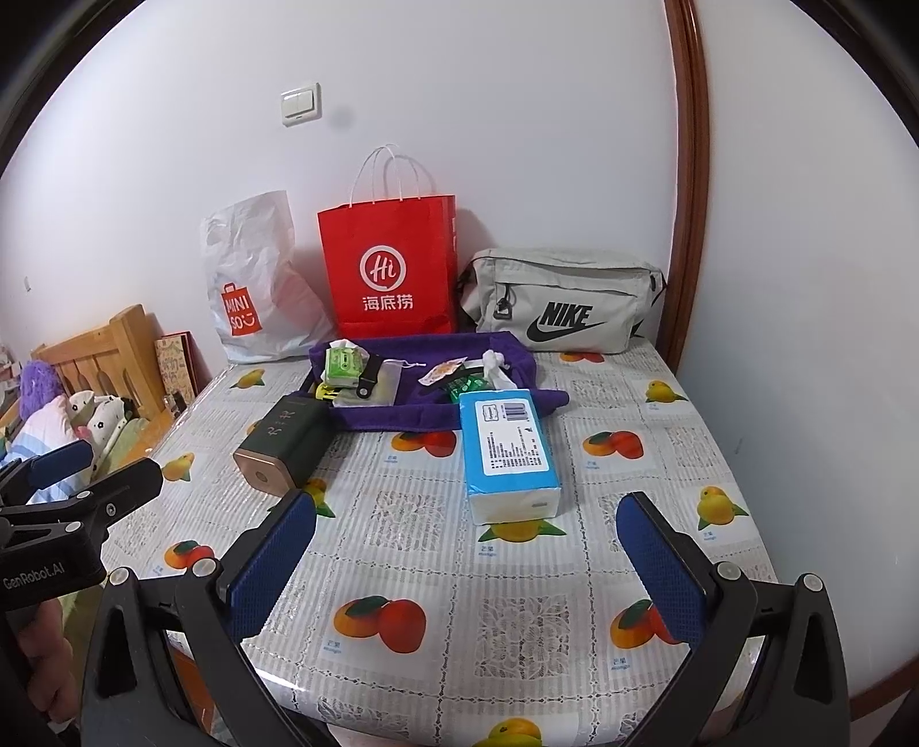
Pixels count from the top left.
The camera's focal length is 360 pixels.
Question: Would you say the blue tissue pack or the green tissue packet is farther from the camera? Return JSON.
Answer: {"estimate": "green tissue packet"}

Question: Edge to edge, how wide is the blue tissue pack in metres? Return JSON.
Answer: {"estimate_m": 0.088}

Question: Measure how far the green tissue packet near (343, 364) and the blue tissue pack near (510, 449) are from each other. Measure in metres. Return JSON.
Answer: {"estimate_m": 0.281}

